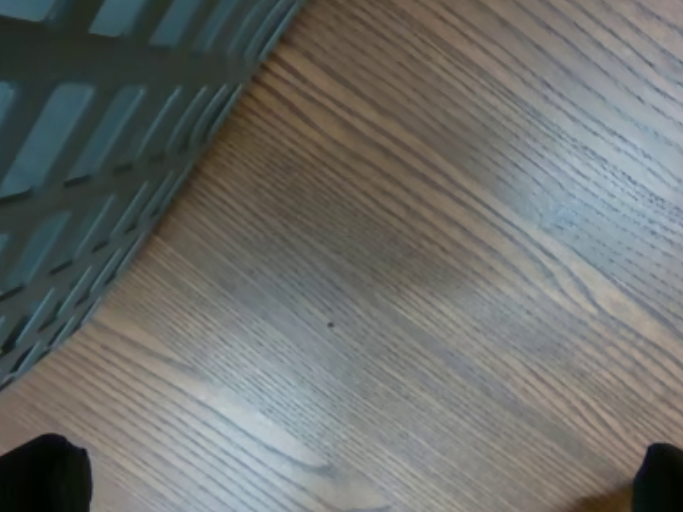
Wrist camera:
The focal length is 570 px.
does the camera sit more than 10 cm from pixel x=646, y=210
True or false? True.
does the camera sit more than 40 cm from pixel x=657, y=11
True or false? False.
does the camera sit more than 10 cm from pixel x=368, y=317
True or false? True.
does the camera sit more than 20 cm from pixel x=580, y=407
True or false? True.
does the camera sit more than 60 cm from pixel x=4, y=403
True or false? False.
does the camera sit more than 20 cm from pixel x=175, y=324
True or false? True.
